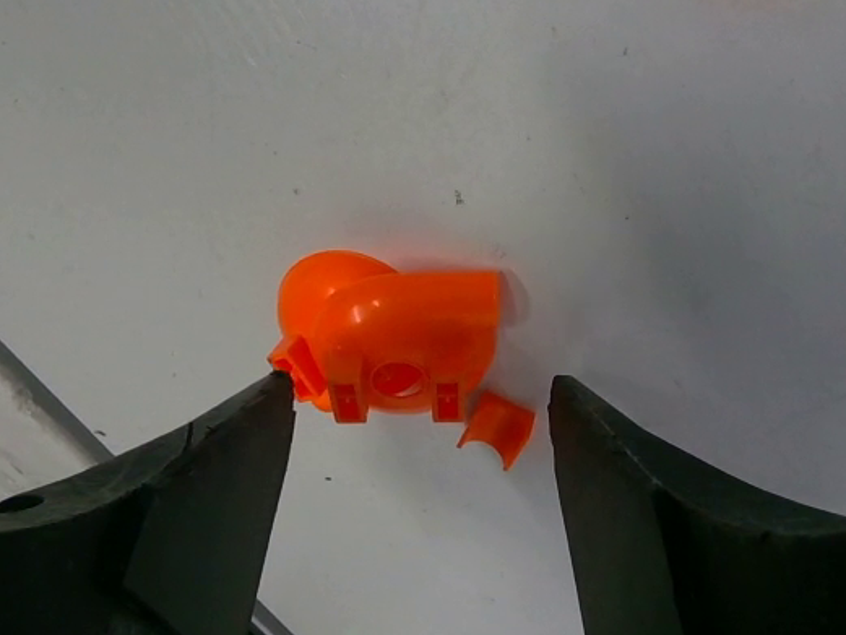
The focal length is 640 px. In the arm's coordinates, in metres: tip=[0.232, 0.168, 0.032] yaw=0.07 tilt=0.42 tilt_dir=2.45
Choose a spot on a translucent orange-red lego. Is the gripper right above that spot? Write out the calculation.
Translucent orange-red lego: at (388, 336)
Spot straight below the gripper: (423, 380)
Offset right in the image ≈ -0.009 m
Offset up in the image ≈ 0.009 m
Image right, in the arm's axes = (cos(yaw), sin(yaw)) = (cos(0.07), sin(0.07)) = (0.998, 0.070)
Image up, in the arm's axes = (-sin(yaw), cos(yaw)) = (-0.070, 0.998)
Move = offset right × image right + offset up × image up = -0.009 × (0.998, 0.070) + 0.009 × (-0.070, 0.998) = (-0.010, 0.008) m
Goal = tip + move = (0.232, 0.168) + (-0.010, 0.008) = (0.222, 0.176) m
Distance to move = √((-0.010)² + 0.008²) = 0.013 m
Lined up (within 0.02 m)? 0.013 < 0.02, so yes
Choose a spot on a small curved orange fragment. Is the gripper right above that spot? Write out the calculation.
Small curved orange fragment: at (496, 426)
Spot straight below the gripper: (423, 380)
Offset right in the image ≈ 0.015 m
Offset up in the image ≈ -0.025 m
Image right, in the arm's axes = (cos(yaw), sin(yaw)) = (cos(0.07), sin(0.07)) = (0.998, 0.070)
Image up, in the arm's axes = (-sin(yaw), cos(yaw)) = (-0.070, 0.998)
Move = offset right × image right + offset up × image up = 0.015 × (0.998, 0.070) + (-0.025) × (-0.070, 0.998) = (0.017, -0.024) m
Goal = tip + move = (0.232, 0.168) + (0.017, -0.024) = (0.249, 0.144) m
Distance to move = √(0.017² + (-0.024)²) = 0.029 m
Lined up (within 0.02 m)? 0.029 ≥ 0.02, so no
